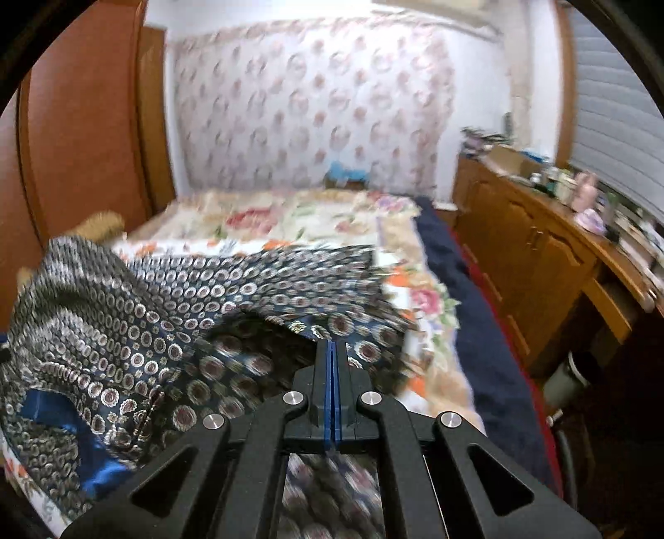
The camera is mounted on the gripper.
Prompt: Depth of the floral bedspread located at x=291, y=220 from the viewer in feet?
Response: 3.4 feet.

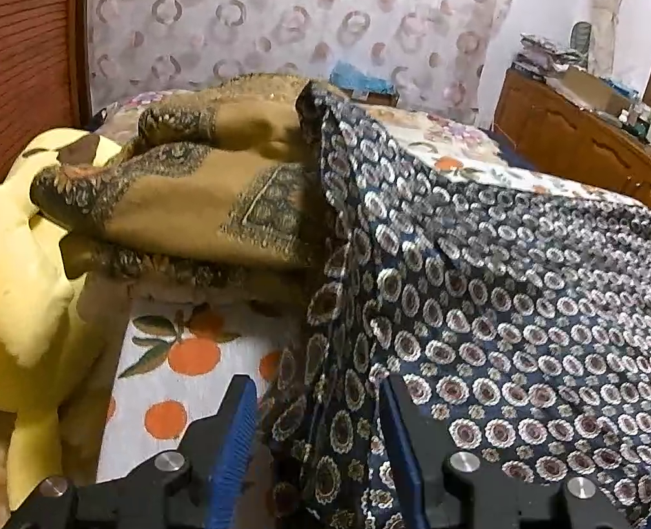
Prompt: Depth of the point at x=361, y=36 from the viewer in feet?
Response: 5.6 feet.

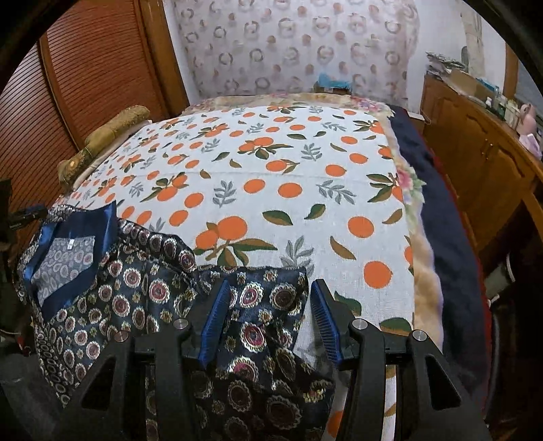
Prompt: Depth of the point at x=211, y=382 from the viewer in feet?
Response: 0.3 feet.

